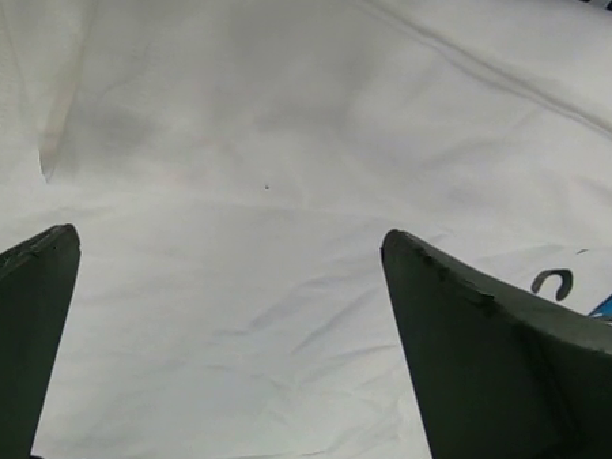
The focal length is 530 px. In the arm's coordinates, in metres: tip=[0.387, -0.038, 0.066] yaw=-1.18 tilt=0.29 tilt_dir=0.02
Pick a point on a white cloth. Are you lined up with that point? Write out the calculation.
White cloth: pixel (242, 93)
Where the gripper would land: (216, 146)
Error right in the picture ~ 0.009 m
Error up in the picture ~ 0.021 m
Picture right, in the arm's axes = (cos(yaw), sin(yaw)) = (cos(-1.18), sin(-1.18)) = (0.381, -0.925)
Picture up, in the arm's axes = (-sin(yaw), cos(yaw)) = (0.925, 0.381)
Move = error right * picture right + error up * picture up = 0.009 * (0.381, -0.925) + 0.021 * (0.925, 0.381) = (0.023, 0.000) m
New position = tip + move = (0.387, -0.038) + (0.023, 0.000) = (0.410, -0.038) m
Length of the move = sqrt(0.023**2 + 0.000**2) = 0.023 m
Lined up (within 0.02 m)? 0.023 >= 0.02, so no
